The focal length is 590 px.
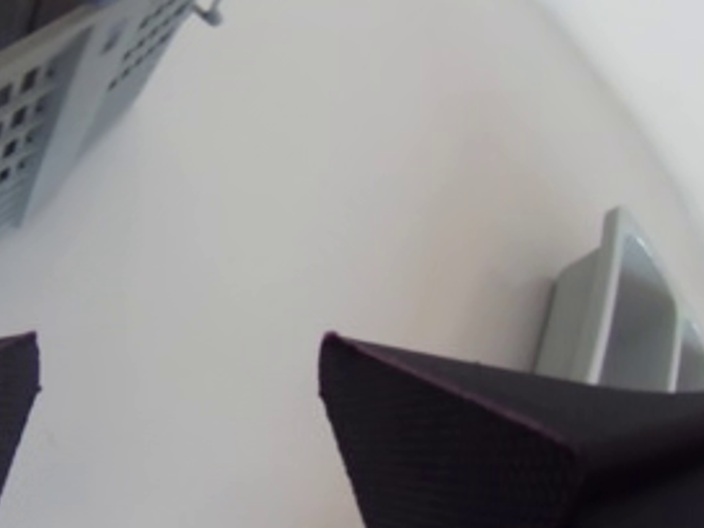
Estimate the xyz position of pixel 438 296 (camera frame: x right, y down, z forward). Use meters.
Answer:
(0.044, 0.016, 0.291)

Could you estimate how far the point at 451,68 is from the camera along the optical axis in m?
0.375

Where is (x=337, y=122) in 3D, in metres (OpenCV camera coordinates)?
(-0.006, -0.070, 0.290)

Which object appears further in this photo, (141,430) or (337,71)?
(337,71)

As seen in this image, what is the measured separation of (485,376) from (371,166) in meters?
0.222

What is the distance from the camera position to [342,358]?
107 millimetres

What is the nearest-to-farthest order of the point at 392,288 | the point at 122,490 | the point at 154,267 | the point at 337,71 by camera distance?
1. the point at 122,490
2. the point at 154,267
3. the point at 392,288
4. the point at 337,71

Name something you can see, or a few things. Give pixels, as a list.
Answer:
- organizer (619, 317)

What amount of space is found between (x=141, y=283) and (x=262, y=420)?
0.068 metres

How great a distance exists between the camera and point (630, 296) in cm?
35.4

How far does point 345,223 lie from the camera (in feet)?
0.886

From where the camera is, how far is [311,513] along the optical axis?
214mm

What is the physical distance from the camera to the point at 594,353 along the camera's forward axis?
0.870 ft

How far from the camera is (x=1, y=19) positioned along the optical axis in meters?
0.113

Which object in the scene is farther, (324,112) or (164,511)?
(324,112)

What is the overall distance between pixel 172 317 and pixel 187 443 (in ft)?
0.152

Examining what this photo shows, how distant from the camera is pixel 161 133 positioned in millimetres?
226

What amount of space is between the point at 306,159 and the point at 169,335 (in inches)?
4.28
